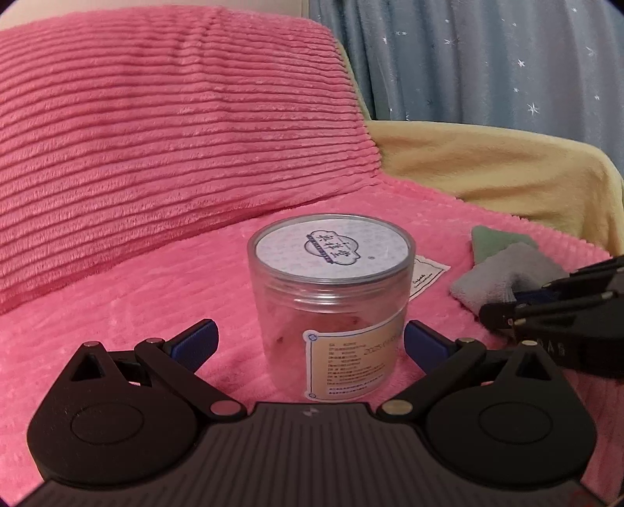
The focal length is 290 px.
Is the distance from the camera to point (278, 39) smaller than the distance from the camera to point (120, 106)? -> No
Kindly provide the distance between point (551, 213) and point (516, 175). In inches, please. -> 3.6
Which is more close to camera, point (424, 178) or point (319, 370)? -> point (319, 370)
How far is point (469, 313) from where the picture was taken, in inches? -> 7.5
